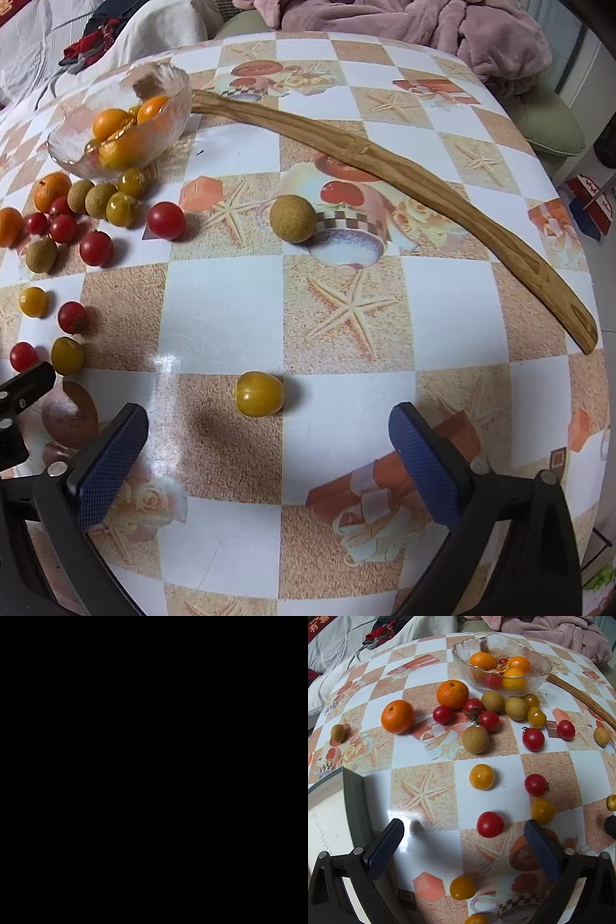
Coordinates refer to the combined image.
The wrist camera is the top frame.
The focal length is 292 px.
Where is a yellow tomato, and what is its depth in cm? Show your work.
Location: (258, 393)
Endpoints: (233, 394), (285, 394)
Size in the image = 285 - 233 = 52 px
Actual size ~ 2.2 cm
Depth = focal length * actual size / size in the image = 292 * 2.2 / 52 = 12.4 cm
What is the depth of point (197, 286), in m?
0.15
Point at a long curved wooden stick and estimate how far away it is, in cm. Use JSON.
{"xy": [393, 165], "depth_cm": 15.5}
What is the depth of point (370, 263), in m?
0.15
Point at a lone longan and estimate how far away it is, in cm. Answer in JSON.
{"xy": [292, 219], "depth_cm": 14.0}
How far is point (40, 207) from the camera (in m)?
0.17
